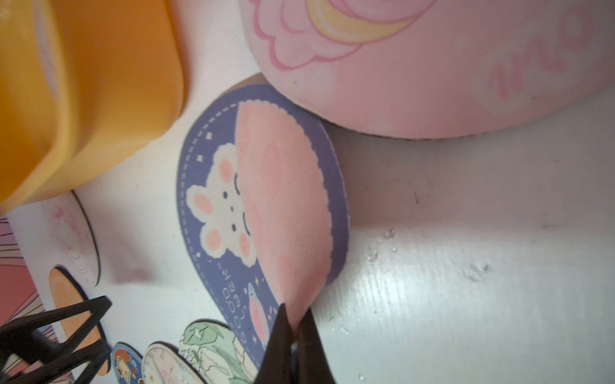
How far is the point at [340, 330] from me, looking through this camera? about 14.2 centimeters
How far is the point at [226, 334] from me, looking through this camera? about 19.7 centimeters
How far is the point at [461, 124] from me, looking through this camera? about 9.1 centimeters
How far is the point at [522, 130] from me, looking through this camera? about 8.5 centimeters
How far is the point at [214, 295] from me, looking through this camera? about 19.0 centimeters
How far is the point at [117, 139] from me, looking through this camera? about 12.4 centimeters
